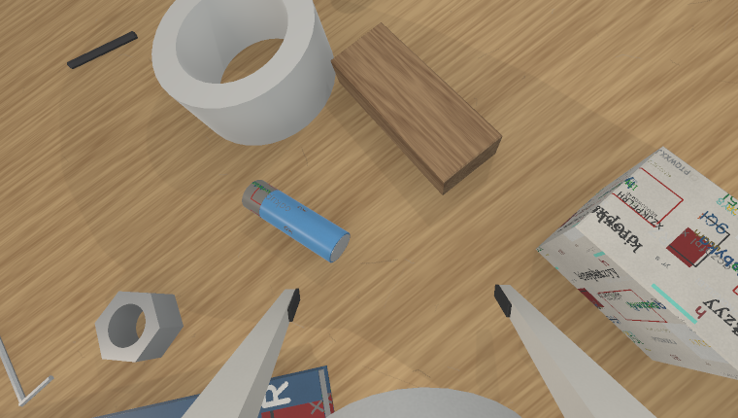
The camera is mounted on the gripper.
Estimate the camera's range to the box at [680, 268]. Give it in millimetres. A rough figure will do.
Depth: 129 mm.
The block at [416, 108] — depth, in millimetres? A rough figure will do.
It's 206 mm away.
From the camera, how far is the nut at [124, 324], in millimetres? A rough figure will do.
The nut at [124, 324] sits about 217 mm away.
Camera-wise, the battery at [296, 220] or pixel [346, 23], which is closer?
The battery at [296, 220] is nearer the lens.
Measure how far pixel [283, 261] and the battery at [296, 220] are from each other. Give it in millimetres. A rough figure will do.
approx 34 mm
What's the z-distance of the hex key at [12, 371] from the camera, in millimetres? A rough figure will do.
I'd say 229 mm.
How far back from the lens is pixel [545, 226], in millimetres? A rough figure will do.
That's 198 mm.
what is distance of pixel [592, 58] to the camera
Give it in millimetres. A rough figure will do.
Roughly 221 mm.
